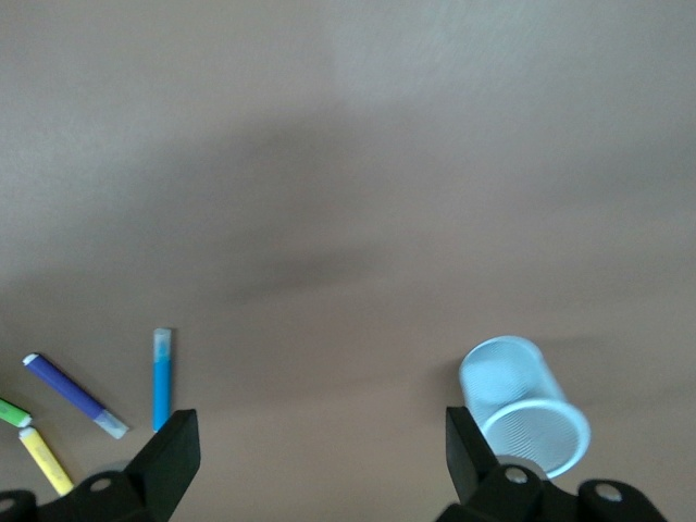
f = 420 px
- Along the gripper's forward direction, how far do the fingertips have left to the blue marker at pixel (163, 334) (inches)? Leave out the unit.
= 10.2
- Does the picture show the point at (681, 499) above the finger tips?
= no
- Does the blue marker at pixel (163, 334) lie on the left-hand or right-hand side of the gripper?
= left
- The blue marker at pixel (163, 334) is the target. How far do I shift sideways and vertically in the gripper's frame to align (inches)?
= 6.9 left / 1.7 down
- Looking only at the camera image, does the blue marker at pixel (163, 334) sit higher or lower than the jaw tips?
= higher
